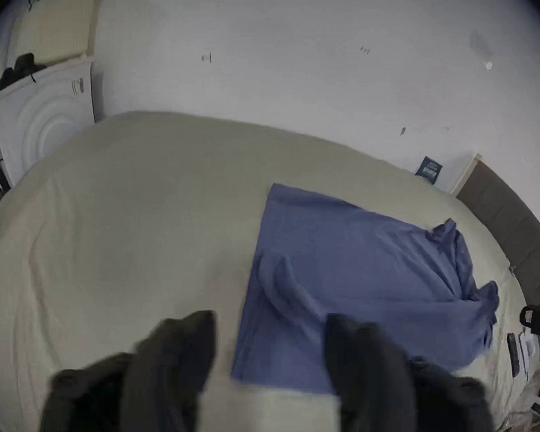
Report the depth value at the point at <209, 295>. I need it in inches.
7.9
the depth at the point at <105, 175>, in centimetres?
32.3
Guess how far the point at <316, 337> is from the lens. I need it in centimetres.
18.3
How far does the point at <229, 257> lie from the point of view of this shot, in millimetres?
245
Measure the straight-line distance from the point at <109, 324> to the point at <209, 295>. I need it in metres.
0.124
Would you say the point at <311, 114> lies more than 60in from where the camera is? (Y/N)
N
